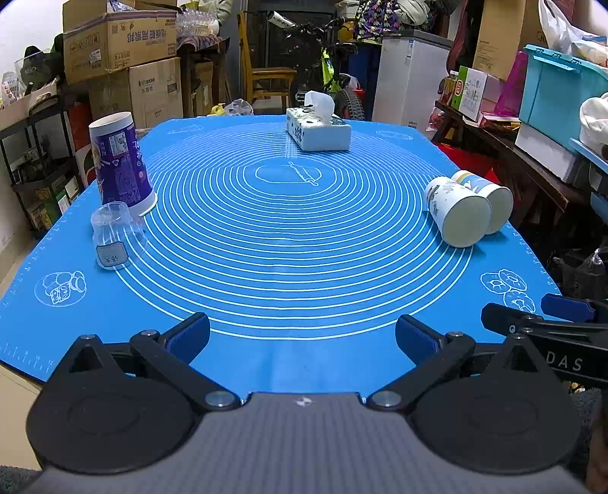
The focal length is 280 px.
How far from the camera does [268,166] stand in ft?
1.343

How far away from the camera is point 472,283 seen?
0.820 ft

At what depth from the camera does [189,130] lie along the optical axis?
0.546 m

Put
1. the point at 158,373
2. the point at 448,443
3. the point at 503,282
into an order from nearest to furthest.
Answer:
1. the point at 448,443
2. the point at 158,373
3. the point at 503,282

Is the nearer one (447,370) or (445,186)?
(447,370)

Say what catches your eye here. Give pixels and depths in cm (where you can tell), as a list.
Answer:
- purple paper cup [120,162]: 25.4 cm
- blue mat [289,236]: 28.9 cm
- tissue box [318,131]: 44.3 cm
- small clear plastic cup [114,236]

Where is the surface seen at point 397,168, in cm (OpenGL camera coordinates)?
(15.3, 13.2, -44.0)

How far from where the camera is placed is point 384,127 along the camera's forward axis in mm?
627

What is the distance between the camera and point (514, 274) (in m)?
0.262

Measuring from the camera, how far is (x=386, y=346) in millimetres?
196

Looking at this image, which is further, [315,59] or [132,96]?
[315,59]

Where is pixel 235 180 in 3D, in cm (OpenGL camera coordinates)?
(-9.5, 9.4, -37.4)

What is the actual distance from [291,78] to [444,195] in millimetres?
1888

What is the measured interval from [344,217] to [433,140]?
114.8 centimetres

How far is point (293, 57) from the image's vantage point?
2542mm

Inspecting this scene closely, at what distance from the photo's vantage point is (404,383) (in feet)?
0.212

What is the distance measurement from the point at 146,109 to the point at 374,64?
1654mm

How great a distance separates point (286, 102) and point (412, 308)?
2.293 m
